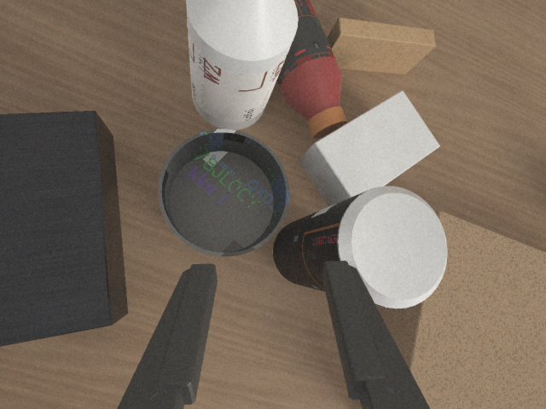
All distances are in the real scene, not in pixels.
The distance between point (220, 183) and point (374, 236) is 15.1 centimeters.
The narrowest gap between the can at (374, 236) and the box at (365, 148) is 1.7 centimeters.
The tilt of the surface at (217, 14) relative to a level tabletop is 55 degrees.
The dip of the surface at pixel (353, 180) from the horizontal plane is 0 degrees.
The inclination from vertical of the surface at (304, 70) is 58 degrees.
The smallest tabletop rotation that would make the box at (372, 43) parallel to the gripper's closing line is 2 degrees.
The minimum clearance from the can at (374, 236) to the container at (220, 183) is 0.7 centimeters.
